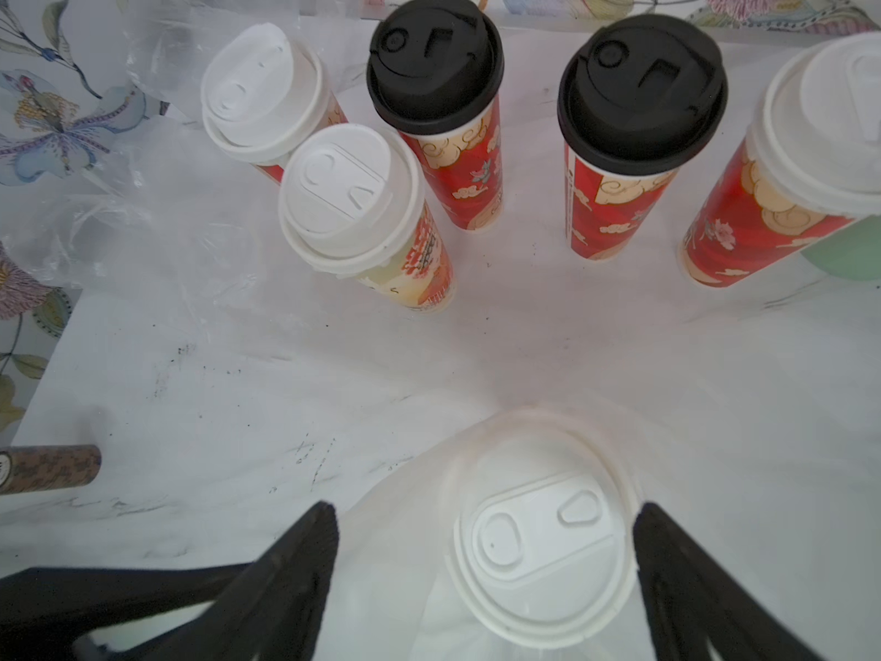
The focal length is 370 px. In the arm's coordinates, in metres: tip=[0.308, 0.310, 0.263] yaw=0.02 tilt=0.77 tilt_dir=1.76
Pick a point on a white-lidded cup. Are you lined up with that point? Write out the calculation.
White-lidded cup: pixel (538, 550)
Going straight down, the gripper lands at: (510, 492)
Gap right in the image ≈ 0.012 m
Gap up in the image ≈ -0.019 m
Image right, in the arm's axes = (cos(yaw), sin(yaw)) = (cos(0.02), sin(0.02)) = (1.000, 0.020)
Image up, in the arm's axes = (-sin(yaw), cos(yaw)) = (-0.020, 1.000)
Move = gap right × image right + gap up × image up = 0.012 × (1.000, 0.020) + (-0.019) × (-0.020, 1.000) = (0.012, -0.019) m
Goal = tip + move = (0.308, 0.310) + (0.012, -0.019) = (0.320, 0.291) m
Length of the move = √(0.012² + (-0.019)²) = 0.022 m
Lined up (within 0.02 m)? 0.022 ≥ 0.02, so no
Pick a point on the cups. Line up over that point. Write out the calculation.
Cups: pixel (642, 86)
Going straight down, the gripper lands at: (510, 492)
Gap right in the image ≈ 0.074 m
Gap up in the image ≈ 0.186 m
Image right, in the arm's axes = (cos(yaw), sin(yaw)) = (cos(0.02), sin(0.02)) = (1.000, 0.020)
Image up, in the arm's axes = (-sin(yaw), cos(yaw)) = (-0.020, 1.000)
Move = gap right × image right + gap up × image up = 0.074 × (1.000, 0.020) + 0.186 × (-0.020, 1.000) = (0.070, 0.187) m
Goal = tip + move = (0.308, 0.310) + (0.070, 0.187) = (0.378, 0.497) m
Length of the move = √(0.070² + 0.187²) = 0.200 m
Lined up before moving (within 0.02 m)? 0.200 ≥ 0.02, so no
